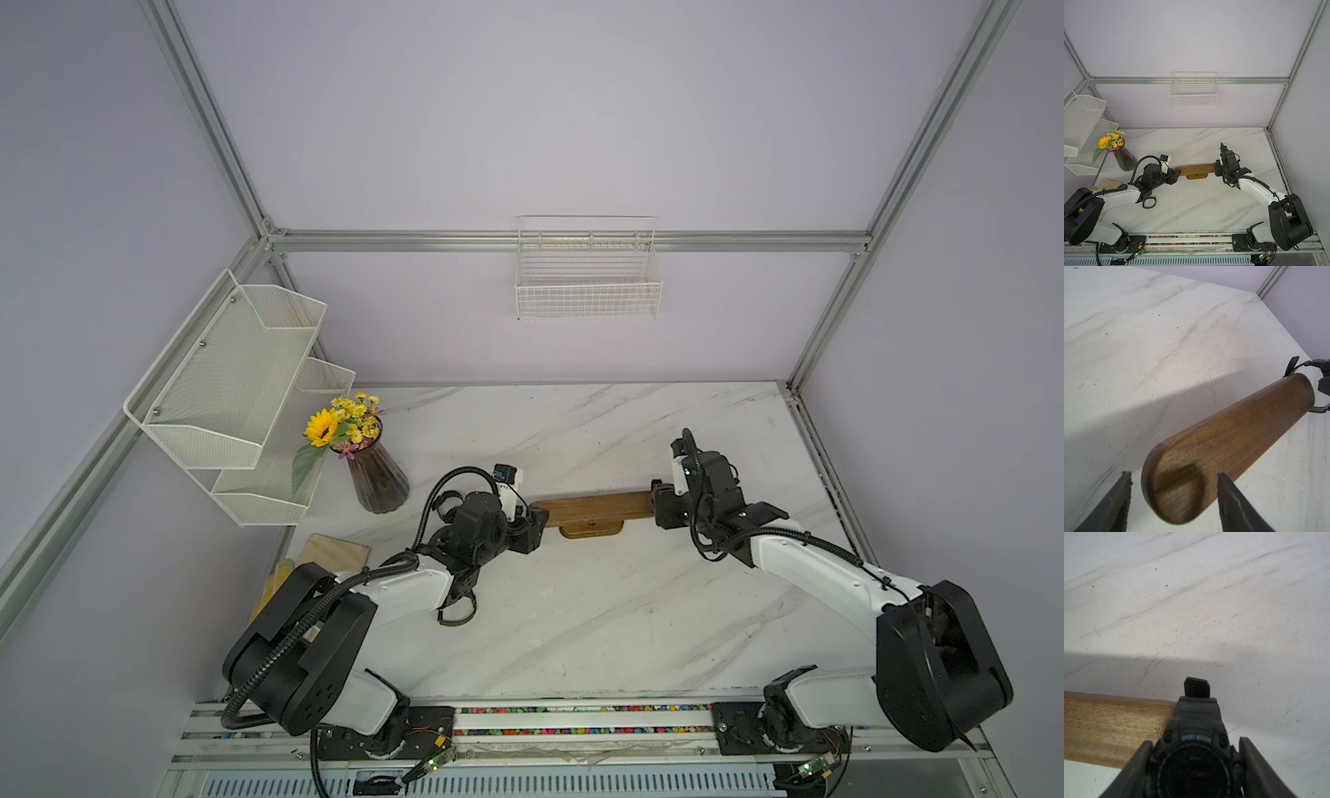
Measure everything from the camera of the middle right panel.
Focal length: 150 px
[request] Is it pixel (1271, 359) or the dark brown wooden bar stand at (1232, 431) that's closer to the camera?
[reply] The dark brown wooden bar stand at (1232, 431), I think.
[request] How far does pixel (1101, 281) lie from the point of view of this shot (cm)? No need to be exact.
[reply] Close to 26 cm.
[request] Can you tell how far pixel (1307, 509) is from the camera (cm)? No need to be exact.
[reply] About 25 cm from the camera.
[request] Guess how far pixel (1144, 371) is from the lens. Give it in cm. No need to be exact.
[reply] It's about 22 cm away.
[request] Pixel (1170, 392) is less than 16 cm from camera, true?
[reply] Nope.
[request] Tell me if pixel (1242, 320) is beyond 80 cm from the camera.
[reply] Nope.
